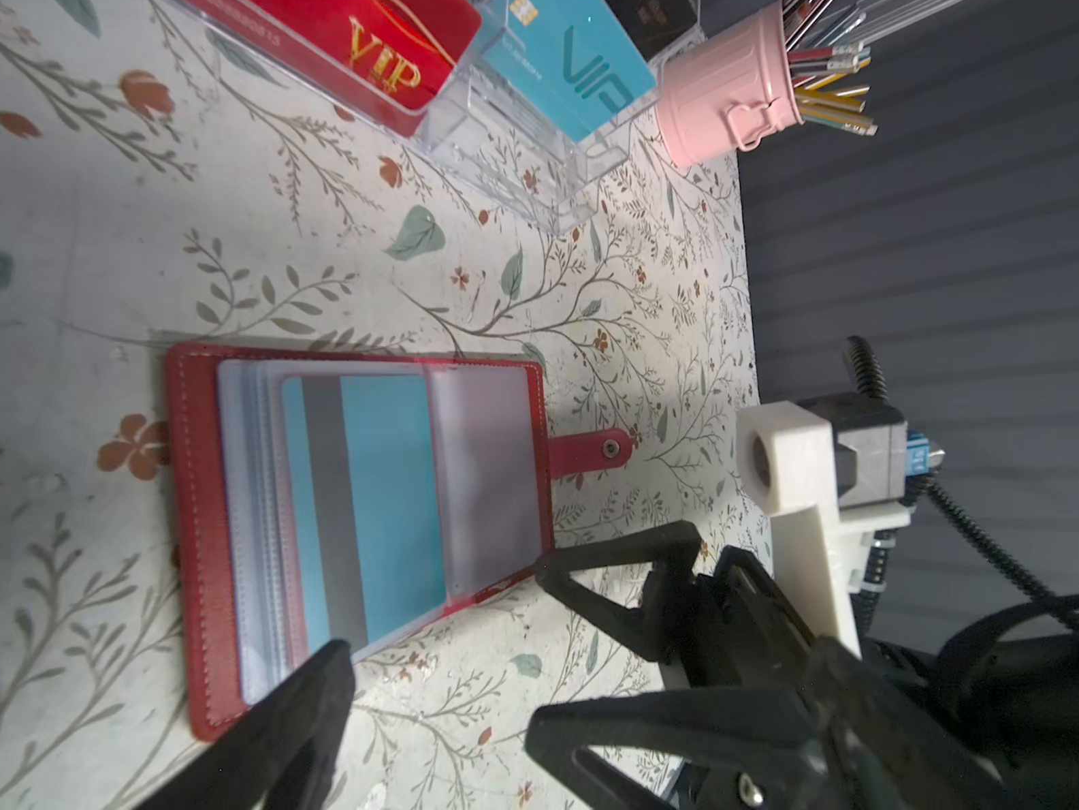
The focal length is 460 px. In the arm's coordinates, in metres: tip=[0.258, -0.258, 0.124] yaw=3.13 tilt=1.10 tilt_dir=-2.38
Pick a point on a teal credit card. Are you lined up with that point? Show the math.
Teal credit card: at (566, 53)
Where the gripper would land if lowered vertically: (331, 610)
Gap right in the picture ≈ 0.060 m
Gap up in the picture ≈ 0.224 m
Picture right, in the arm's axes = (cos(yaw), sin(yaw)) = (cos(3.13), sin(3.13)) = (-1.000, 0.012)
Picture up, in the arm's axes = (-sin(yaw), cos(yaw)) = (-0.012, -1.000)
Move = gap right × picture right + gap up × picture up = 0.060 × (-1.000, 0.012) + 0.224 × (-0.012, -1.000) = (-0.063, -0.223) m
New position = tip + move = (0.258, -0.258) + (-0.063, -0.223) = (0.195, -0.481) m
Distance to move = √((-0.063)² + (-0.223)²) = 0.232 m
Lined up (within 0.02 m)? 0.232 ≥ 0.02, so no
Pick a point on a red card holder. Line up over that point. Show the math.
Red card holder: at (593, 450)
Where the gripper would land if lowered vertically: (331, 610)
Gap right in the picture ≈ 0.139 m
Gap up in the picture ≈ 0.060 m
Picture right, in the arm's axes = (cos(yaw), sin(yaw)) = (cos(3.13), sin(3.13)) = (-1.000, 0.012)
Picture up, in the arm's axes = (-sin(yaw), cos(yaw)) = (-0.012, -1.000)
Move = gap right × picture right + gap up × picture up = 0.139 × (-1.000, 0.012) + 0.060 × (-0.012, -1.000) = (-0.140, -0.058) m
New position = tip + move = (0.258, -0.258) + (-0.140, -0.058) = (0.118, -0.316) m
Distance to move = √((-0.140)² + (-0.058)²) = 0.152 m
Lined up before the move (within 0.02 m)? 0.152 ≥ 0.02, so no
